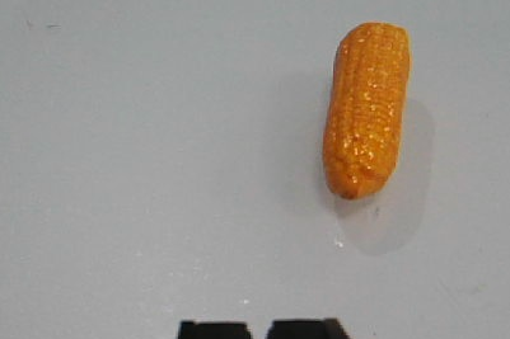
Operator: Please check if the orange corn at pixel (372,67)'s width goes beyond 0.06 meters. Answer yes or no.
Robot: No.
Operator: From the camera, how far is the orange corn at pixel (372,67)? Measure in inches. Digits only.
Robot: 13.3
